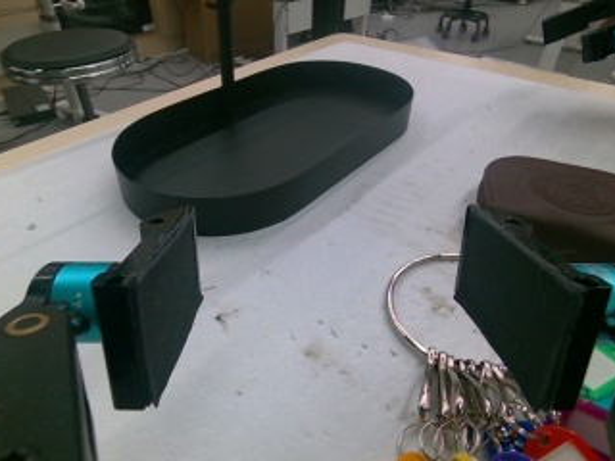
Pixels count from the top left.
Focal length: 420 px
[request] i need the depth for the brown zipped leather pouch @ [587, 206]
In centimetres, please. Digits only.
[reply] 25.5
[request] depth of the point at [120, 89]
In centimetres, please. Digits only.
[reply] 213.1
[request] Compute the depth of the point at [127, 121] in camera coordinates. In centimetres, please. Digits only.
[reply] 42.7
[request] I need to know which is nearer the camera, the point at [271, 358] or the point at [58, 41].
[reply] point at [271, 358]
